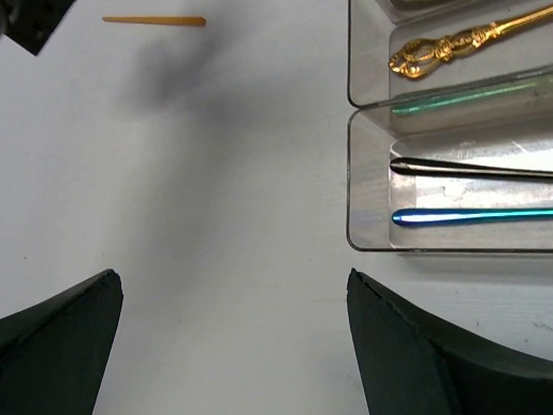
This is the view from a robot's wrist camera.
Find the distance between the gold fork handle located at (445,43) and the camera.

272 mm

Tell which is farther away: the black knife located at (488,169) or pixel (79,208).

Pixel (79,208)

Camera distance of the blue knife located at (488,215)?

246 mm

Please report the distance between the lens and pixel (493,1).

262 mm

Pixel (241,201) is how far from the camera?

356 mm

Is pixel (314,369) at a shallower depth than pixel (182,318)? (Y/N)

Y

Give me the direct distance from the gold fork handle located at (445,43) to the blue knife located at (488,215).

111 mm

